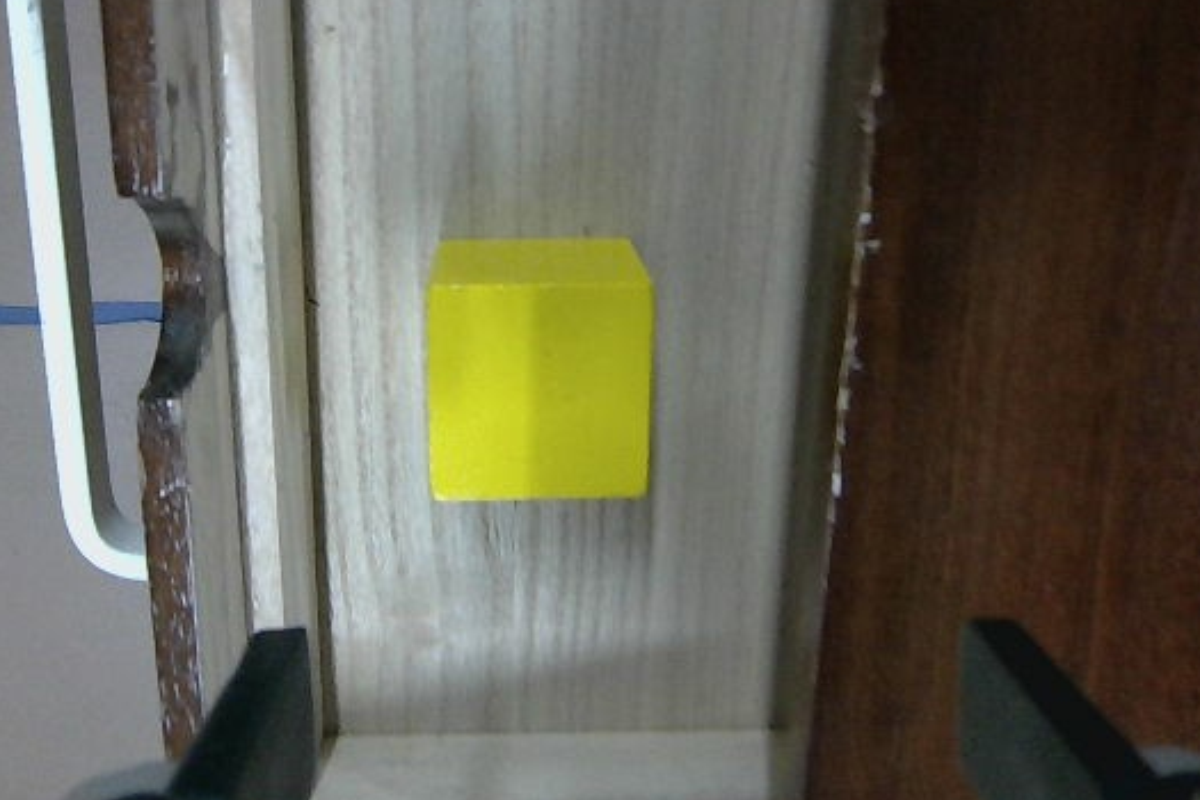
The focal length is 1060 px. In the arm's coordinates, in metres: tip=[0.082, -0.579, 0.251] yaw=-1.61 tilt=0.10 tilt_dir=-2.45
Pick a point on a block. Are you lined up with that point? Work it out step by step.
Block: pixel (536, 321)
Spot straight below the gripper: (581, 464)
Offset right in the picture: about -0.009 m
Offset up in the picture: about 0.033 m
Picture right, in the arm's axes = (cos(yaw), sin(yaw)) = (cos(-1.61), sin(-1.61)) = (-0.039, -0.999)
Picture up, in the arm's axes = (-sin(yaw), cos(yaw)) = (0.999, -0.039)
Move = offset right * picture right + offset up * picture up = -0.009 * (-0.039, -0.999) + 0.033 * (0.999, -0.039) = (0.033, 0.008) m
Target = tip + move = (0.082, -0.579) + (0.033, 0.008) = (0.115, -0.571) m
Length of the move = sqrt(0.033^2 + 0.008^2) = 0.034 m
Lined up (within 0.02 m)? 0.034 >= 0.02, so no
